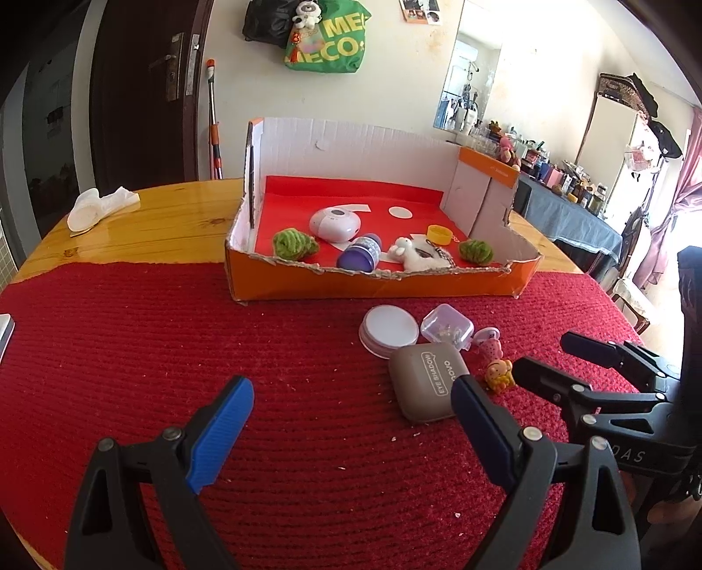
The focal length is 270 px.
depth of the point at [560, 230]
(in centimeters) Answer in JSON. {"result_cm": 87.3}
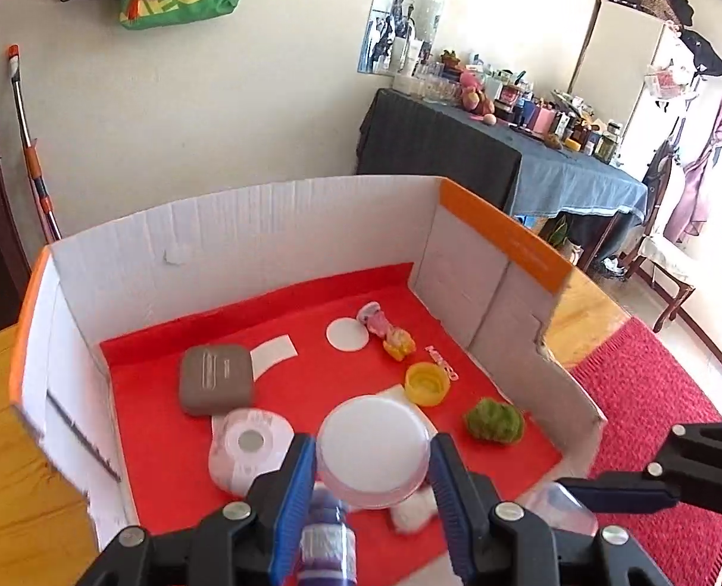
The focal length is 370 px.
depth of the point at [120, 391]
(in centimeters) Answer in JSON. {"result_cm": 19.4}
